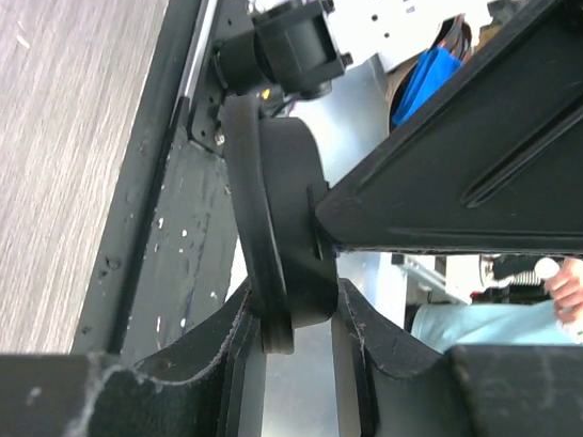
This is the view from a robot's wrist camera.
[INFO] measured depth of pixel column 548, row 47 (cm): 9.0
[INFO] 3D dist pixel column 373, row 363 to pixel column 161, row 94 (cm): 40.4
[INFO] direct distance pixel column 128, row 89–pixel column 134, row 140 (cm): 4.5
[INFO] foreground pick, pixel column 224, row 337 vs pixel column 161, row 94: pixel column 224, row 337
[INFO] camera-nearest of pixel column 373, row 363 and pixel column 128, row 89: pixel column 373, row 363
[INFO] pixel column 207, row 295 camera distance (cm): 43.2
